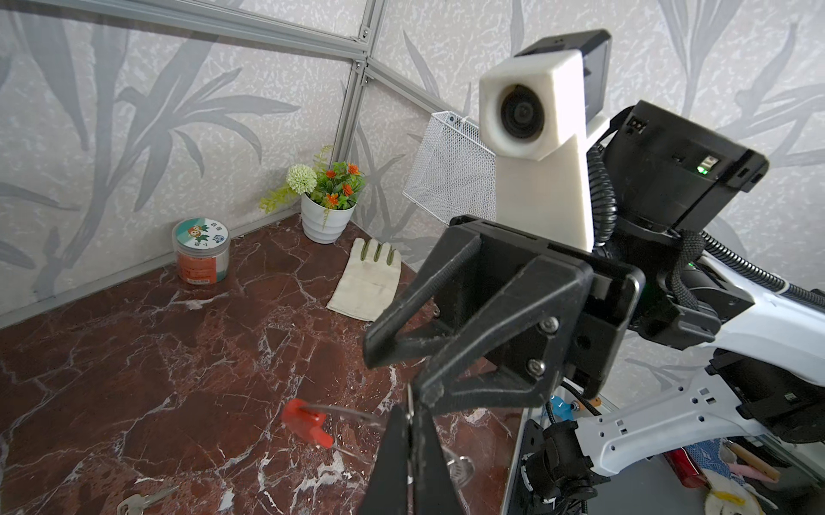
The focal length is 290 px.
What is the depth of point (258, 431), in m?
0.42
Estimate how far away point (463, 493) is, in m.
0.47
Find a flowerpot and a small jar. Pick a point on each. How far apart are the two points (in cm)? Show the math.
Flowerpot: at (322, 231), depth: about 70.0 cm
Small jar: at (199, 234), depth: about 50.3 cm
Offset across the image: about 15.6 cm
Depth offset = 70.0 - 50.3 = 19.7 cm
Total distance = sqrt(offset across the image^2 + depth offset^2) = sqrt(15.6^2 + 19.7^2) = 25.1 cm
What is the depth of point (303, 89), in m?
0.63
